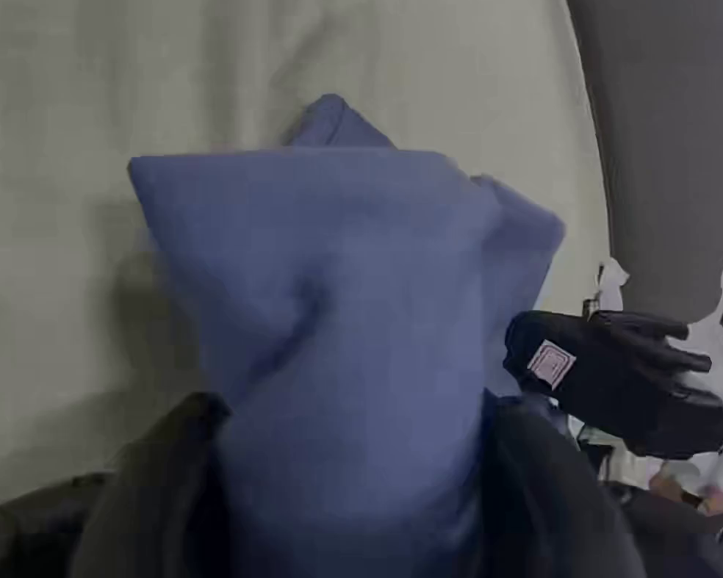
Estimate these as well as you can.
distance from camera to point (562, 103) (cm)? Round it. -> 51cm
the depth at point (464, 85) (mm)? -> 246mm
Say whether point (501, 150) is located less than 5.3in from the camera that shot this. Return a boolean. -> False
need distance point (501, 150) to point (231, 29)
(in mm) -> 233mm
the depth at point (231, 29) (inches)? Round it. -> 4in
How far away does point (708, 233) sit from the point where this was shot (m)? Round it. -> 0.64m
